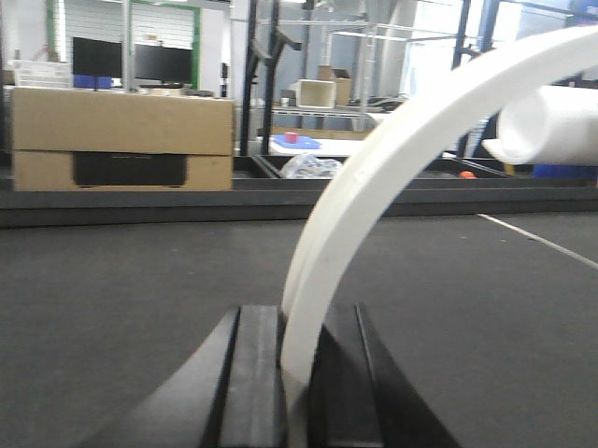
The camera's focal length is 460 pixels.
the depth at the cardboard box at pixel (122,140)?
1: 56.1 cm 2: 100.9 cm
2
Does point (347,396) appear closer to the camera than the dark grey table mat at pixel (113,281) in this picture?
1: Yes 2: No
1
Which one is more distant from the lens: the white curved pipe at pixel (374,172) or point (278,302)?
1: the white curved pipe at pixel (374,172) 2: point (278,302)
2
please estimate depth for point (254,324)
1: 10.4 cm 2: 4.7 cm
1
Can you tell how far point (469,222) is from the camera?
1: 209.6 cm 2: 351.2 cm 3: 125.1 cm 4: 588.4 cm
3
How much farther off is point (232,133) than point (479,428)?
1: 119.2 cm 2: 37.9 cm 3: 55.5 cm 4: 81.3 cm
3
